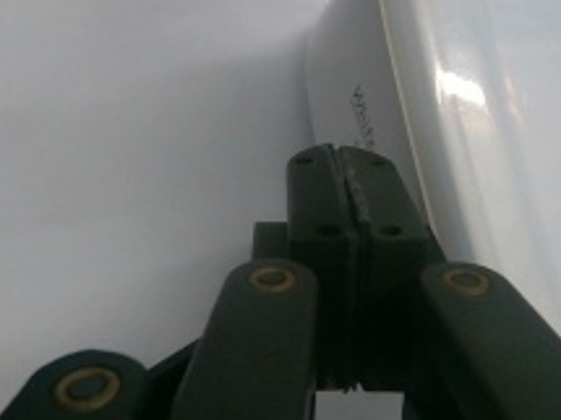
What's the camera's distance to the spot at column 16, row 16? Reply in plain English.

The spot at column 16, row 16 sits about 0.140m away.

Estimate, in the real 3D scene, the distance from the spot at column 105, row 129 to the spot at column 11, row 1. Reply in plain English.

roughly 0.039m

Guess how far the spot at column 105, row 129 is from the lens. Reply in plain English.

The depth is 0.140m.

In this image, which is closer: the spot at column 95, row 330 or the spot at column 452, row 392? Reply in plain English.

The spot at column 452, row 392, by the look of it.

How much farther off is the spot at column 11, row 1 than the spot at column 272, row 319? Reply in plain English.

Something like 0.071m.

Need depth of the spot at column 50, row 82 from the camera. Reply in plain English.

0.141m, roughly.

